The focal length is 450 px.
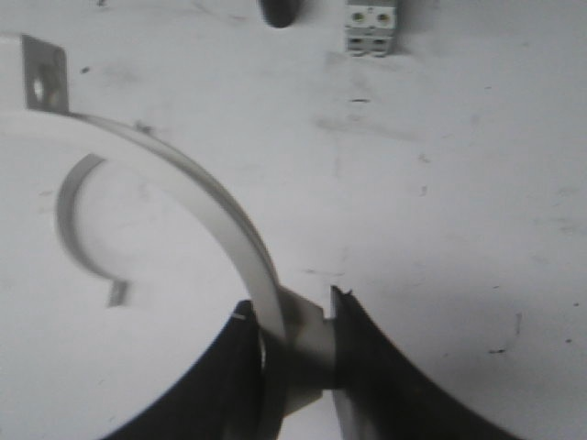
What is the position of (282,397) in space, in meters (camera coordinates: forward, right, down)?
(0.108, -0.002, 0.045)

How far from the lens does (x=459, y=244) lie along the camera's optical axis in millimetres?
343

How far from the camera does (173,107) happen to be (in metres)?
0.38

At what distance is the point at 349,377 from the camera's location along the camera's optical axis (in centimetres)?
9.4

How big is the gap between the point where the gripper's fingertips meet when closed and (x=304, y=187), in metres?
0.25

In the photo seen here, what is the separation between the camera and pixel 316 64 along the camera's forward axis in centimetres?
37.6

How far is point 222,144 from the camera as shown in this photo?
0.37 metres

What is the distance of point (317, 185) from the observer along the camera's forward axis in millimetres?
361

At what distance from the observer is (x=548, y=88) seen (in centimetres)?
35.5

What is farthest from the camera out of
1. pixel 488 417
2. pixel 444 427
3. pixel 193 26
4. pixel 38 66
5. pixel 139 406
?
pixel 193 26

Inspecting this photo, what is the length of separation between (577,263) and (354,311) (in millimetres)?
302

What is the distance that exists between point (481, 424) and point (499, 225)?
309 mm

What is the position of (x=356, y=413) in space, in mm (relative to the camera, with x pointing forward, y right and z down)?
(85, 12, 38)

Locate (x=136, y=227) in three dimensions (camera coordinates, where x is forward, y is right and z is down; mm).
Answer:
(368, -125, 15)

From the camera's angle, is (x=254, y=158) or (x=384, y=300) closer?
(x=384, y=300)

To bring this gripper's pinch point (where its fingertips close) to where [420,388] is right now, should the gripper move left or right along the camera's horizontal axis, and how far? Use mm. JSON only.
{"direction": "right", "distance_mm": 18}

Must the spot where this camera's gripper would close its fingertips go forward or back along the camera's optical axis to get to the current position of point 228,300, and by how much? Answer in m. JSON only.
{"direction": "forward", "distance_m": 0.237}

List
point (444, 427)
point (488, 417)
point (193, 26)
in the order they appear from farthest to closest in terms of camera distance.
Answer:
1. point (193, 26)
2. point (488, 417)
3. point (444, 427)

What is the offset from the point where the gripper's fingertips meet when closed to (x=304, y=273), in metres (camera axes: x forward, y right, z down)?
(0.235, 0.008, 0.018)

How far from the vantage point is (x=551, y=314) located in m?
0.33

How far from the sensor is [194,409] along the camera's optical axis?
0.228 feet

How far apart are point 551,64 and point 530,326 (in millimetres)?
203

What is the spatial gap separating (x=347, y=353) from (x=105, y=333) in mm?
312

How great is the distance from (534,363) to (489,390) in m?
0.04

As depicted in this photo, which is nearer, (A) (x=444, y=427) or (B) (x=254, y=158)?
(A) (x=444, y=427)

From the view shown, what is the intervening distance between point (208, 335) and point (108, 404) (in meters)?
0.09

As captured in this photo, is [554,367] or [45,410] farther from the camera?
[45,410]
